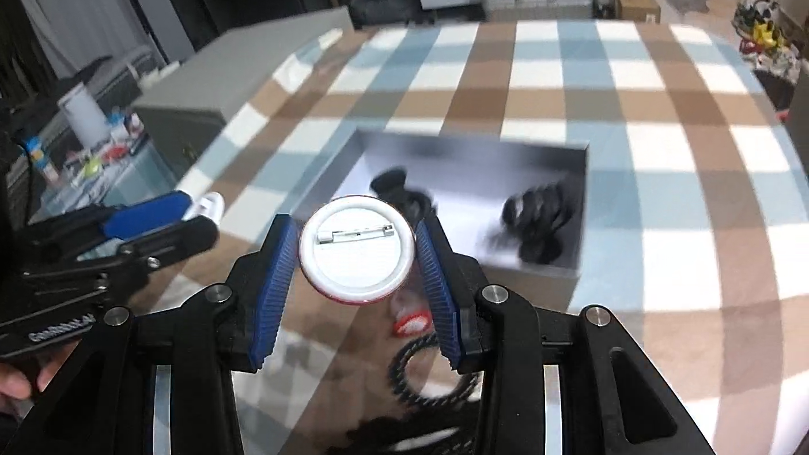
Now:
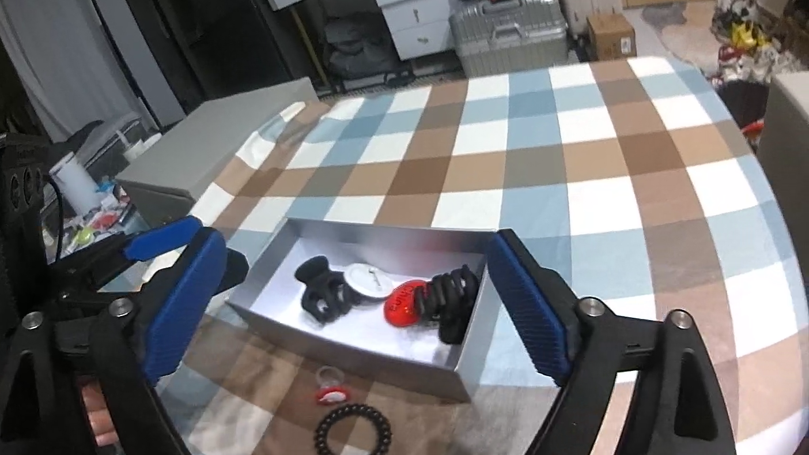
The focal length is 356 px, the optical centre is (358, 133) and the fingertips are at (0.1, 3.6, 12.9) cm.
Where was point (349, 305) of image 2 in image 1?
[425, 223]
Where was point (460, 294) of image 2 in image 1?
[554, 210]
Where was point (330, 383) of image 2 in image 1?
[408, 310]
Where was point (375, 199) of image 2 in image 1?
[434, 122]
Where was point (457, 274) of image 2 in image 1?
[552, 189]
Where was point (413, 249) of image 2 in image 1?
[498, 164]
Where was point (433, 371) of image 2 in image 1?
[550, 280]
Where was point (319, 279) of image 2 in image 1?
[393, 193]
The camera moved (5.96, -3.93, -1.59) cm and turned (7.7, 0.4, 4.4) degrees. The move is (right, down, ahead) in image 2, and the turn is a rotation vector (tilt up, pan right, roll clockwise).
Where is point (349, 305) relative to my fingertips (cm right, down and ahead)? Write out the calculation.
Match in image 1: (425, 223)
Lens distortion: small
Without the rotation = (425, 223) rotated by (-7.7, -0.4, -4.4) degrees = (434, 270)
Shift in x = 434 - 349 = 85 px
Pixels from centre = 434 - 358 = 76 px
Depth = (focal length × move right - pixels from centre × move ahead) / shift = (356 × 5.96 - 76 × (-1.59)) / 85 = (2121.76 - (-120.84)) / 85 = 2242.6 / 85 = 26.4 cm
Right of the camera ≈ -0.7 cm
Down from the camera ≈ 13.9 cm
Offset = (right, down, depth) - fingertips = (-0.7, 13.9, 26.4) - (0.1, 3.6, 12.9) = (-0.8, 10.3, 13.5) cm
Between the fingers? no
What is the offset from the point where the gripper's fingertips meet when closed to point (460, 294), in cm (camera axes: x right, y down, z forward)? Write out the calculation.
Match in image 1: (554, 210)
Lens distortion: too large to triangulate
Estimated depth ≈ 20.0 cm
Right of the camera ≈ 6.4 cm
Down from the camera ≈ 10.1 cm
Offset = (right, down, depth) - fingertips = (6.4, 10.1, 20.0) - (0.1, 3.6, 12.9) = (6.3, 6.5, 7.1) cm
Between the fingers? no
